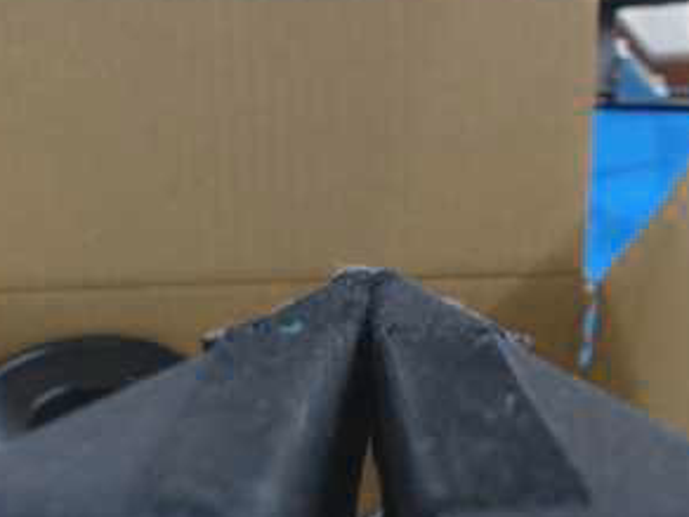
sensor-to-box at pixel [265, 126] distance - 44.7 cm.
the point at [642, 194] → the box at pixel [265, 126] length - 22.6 cm.
real distance the point at [185, 175] to the point at [142, 482] - 37.3 cm.
sensor-to-point at [213, 142] distance - 44.9 cm.
depth of the point at [102, 270] - 46.9 cm.
